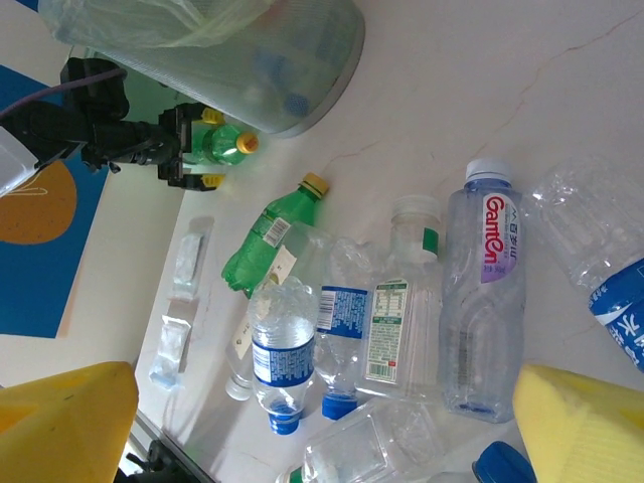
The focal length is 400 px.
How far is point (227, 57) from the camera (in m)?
0.419
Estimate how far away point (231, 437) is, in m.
0.475
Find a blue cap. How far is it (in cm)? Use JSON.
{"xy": [501, 463], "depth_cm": 23.5}
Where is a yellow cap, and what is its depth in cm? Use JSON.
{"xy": [314, 183], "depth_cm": 45.7}
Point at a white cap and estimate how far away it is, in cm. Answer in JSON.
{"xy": [484, 168], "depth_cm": 29.2}
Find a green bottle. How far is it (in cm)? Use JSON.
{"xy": [247, 267], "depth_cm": 44.4}
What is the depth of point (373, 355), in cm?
29.2
